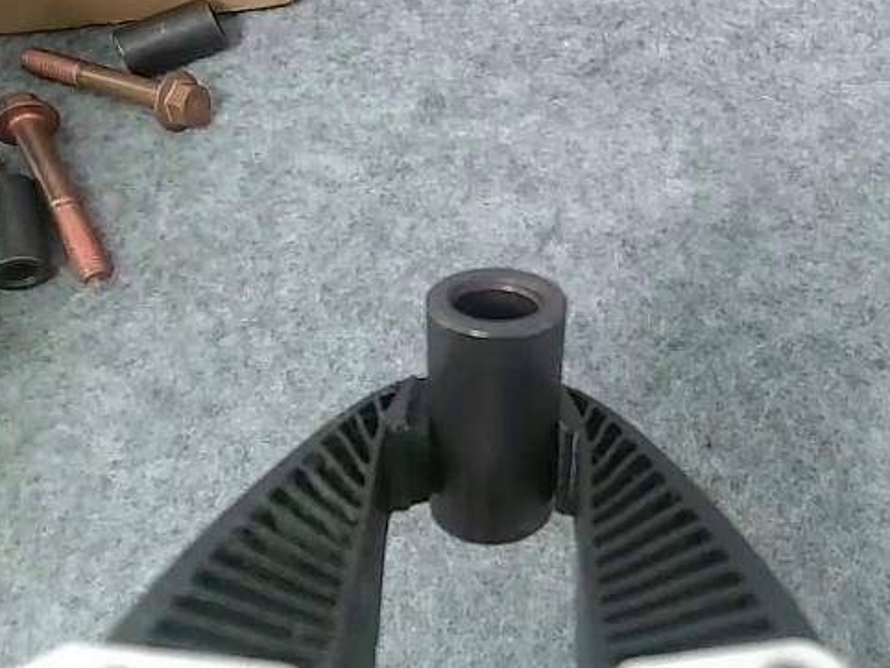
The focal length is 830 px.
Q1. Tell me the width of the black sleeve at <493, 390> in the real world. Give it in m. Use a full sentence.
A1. Edge to edge, the black sleeve at <493, 390> spans 0.020 meters.

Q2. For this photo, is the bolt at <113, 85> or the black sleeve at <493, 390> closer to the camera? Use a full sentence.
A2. Comparing how far the bolt at <113, 85> and the black sleeve at <493, 390> are from the camera, the nearer is the black sleeve.

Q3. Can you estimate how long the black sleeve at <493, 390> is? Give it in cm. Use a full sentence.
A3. The physical length of the black sleeve at <493, 390> comes to roughly 4.1 centimeters.

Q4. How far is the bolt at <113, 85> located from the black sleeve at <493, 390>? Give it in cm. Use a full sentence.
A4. In the real scene, the bolt at <113, 85> and the black sleeve at <493, 390> are separated by 23.6 centimeters, point to point.

